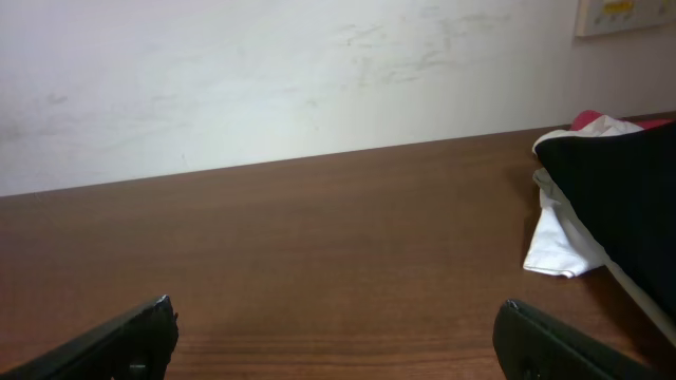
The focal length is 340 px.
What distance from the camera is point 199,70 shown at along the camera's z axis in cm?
57.3

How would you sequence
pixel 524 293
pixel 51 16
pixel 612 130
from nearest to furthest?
pixel 524 293 < pixel 612 130 < pixel 51 16

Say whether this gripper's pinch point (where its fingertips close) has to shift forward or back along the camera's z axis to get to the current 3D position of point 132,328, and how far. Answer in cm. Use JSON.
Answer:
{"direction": "back", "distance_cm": 2.0}

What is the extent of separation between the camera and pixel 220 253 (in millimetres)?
420

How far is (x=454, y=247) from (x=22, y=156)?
817 millimetres

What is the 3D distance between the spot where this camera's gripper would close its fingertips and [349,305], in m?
0.236

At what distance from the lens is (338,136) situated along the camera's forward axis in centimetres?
62.0

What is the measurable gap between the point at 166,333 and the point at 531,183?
47.2cm

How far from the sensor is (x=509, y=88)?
0.569 meters

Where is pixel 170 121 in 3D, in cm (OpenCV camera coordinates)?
(-29.9, -12.2, 62.1)

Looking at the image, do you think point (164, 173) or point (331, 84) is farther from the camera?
point (164, 173)

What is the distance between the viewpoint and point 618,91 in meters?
0.565

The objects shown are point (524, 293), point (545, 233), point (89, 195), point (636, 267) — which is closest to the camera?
point (636, 267)

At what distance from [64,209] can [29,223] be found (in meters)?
0.054

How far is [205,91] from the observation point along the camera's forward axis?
59.0 cm

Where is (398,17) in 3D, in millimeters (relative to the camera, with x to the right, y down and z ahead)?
(98, -263, 523)

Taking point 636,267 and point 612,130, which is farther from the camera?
point 612,130

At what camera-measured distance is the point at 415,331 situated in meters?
0.282

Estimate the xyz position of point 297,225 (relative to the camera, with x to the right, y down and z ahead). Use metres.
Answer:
(-0.049, 0.048, 0.450)

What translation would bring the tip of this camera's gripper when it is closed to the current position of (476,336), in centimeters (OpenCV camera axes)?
(11.3, 8.2, 17.5)

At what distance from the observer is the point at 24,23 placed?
555 mm

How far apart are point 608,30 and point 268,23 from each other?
51.7 cm

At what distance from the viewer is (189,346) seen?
1.004ft

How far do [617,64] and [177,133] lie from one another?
755 millimetres

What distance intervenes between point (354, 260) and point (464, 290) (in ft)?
0.378

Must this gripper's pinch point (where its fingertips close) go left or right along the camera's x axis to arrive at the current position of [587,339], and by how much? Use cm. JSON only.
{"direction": "right", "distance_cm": 5.1}

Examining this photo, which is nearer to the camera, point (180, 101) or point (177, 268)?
point (177, 268)
